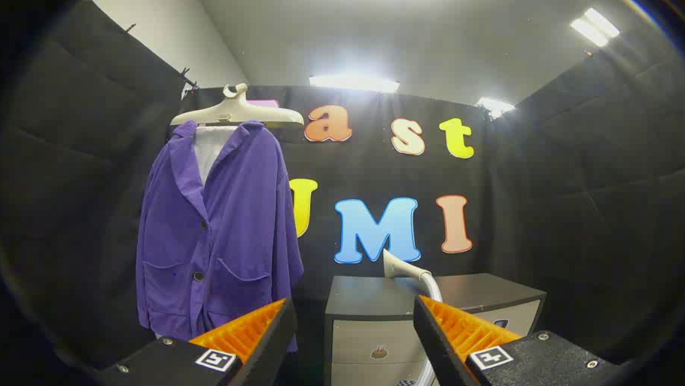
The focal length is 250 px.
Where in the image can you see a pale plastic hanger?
[238,111]

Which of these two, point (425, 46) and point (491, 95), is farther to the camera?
point (491, 95)

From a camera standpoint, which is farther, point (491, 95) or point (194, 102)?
point (491, 95)

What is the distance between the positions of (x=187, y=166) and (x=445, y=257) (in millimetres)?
1025

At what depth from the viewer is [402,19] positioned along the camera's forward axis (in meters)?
1.938

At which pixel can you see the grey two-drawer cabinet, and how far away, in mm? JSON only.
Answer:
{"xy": [384, 359], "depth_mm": 390}

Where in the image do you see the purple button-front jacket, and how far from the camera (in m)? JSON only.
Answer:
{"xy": [214, 231], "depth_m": 0.429}

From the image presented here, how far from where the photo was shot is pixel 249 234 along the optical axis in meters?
0.447

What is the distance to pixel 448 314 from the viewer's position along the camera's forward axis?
0.118 meters

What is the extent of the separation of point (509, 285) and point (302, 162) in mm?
951

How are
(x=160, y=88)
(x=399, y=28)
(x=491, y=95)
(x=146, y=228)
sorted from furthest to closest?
1. (x=491, y=95)
2. (x=399, y=28)
3. (x=160, y=88)
4. (x=146, y=228)

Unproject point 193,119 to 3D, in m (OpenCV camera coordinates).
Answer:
(-0.391, -0.219, 0.533)

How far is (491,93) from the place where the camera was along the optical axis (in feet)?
9.350

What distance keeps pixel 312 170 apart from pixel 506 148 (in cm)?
99.3

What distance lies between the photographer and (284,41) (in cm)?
250.0

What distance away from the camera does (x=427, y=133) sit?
1.157 meters

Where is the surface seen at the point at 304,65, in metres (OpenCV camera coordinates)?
(-0.551, -2.036, 2.989)

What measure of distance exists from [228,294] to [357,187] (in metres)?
0.761

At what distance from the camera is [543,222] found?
772mm

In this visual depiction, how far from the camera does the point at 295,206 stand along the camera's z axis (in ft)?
3.330
